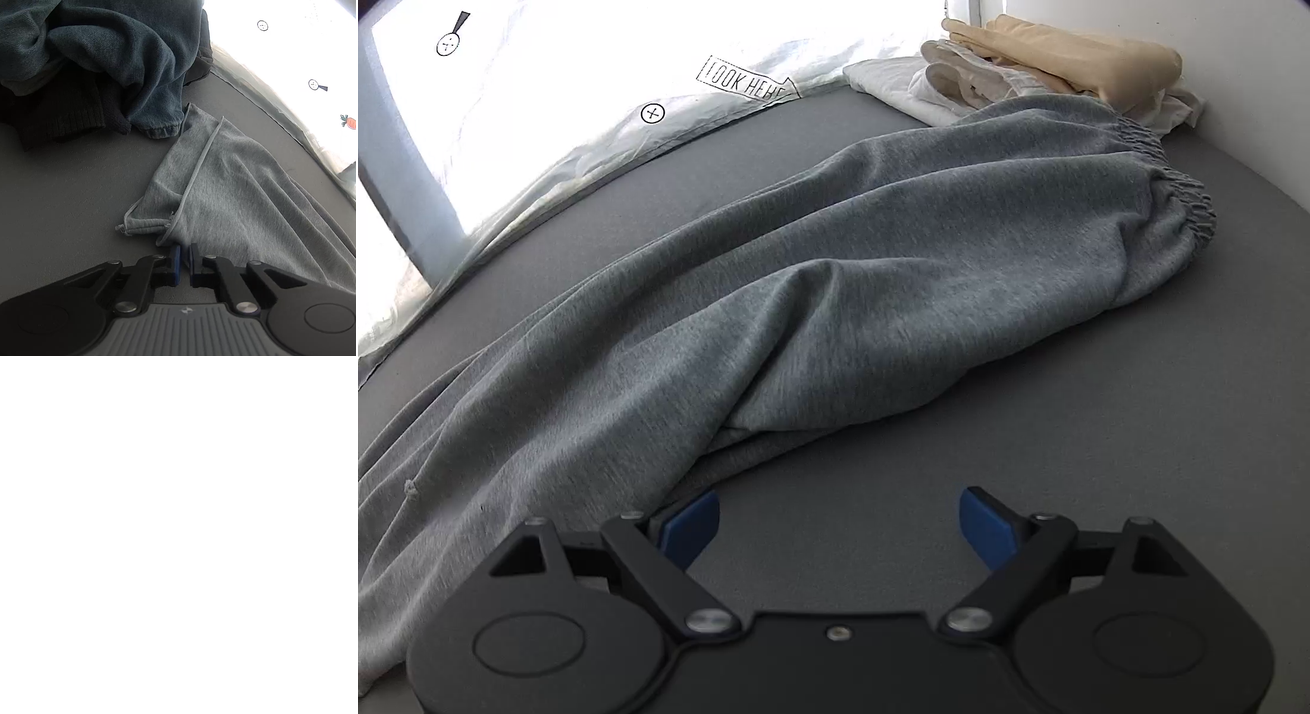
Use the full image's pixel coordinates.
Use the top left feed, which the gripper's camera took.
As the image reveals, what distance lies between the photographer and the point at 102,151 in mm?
200

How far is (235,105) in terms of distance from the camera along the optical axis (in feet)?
1.30

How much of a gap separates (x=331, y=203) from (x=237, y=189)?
31.6 centimetres

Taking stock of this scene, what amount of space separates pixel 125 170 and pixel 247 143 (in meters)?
0.17

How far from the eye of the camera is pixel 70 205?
0.512 ft

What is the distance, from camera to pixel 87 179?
0.18m

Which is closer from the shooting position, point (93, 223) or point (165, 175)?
point (93, 223)

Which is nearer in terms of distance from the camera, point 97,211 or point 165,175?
point 97,211

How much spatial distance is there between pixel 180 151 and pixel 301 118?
0.40m

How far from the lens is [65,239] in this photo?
13.8 centimetres

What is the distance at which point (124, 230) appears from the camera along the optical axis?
0.524ft

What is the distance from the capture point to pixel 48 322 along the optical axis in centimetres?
4.2

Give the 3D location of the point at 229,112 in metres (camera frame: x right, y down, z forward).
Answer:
(0.095, -0.124, 0.363)

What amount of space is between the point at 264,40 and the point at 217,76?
15.9 centimetres

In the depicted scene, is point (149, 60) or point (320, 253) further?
point (320, 253)

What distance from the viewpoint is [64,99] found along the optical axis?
15.3 centimetres

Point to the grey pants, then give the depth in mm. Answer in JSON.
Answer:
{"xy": [241, 197], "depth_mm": 213}

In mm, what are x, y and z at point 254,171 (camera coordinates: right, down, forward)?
(98, -10, 253)
